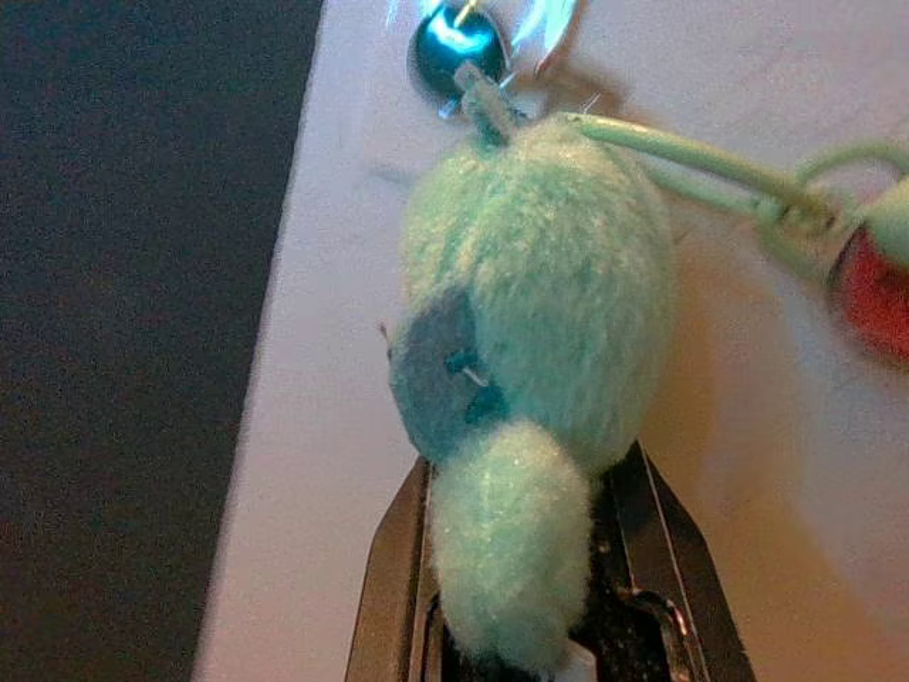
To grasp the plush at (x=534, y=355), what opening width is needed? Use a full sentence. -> The true width of the plush at (x=534, y=355) is 3.5 centimetres.
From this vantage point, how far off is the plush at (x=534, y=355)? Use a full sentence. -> The distance between the lens and the plush at (x=534, y=355) is 6.9 centimetres.
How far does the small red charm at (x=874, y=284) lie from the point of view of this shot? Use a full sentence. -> Measured from the camera, the small red charm at (x=874, y=284) is 7.9 centimetres away.
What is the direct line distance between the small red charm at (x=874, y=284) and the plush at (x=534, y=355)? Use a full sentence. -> Measured in 3D, the distance from the small red charm at (x=874, y=284) to the plush at (x=534, y=355) is 5.0 centimetres.
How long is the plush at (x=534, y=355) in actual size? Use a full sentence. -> The overall length of the plush at (x=534, y=355) works out to 6.6 centimetres.
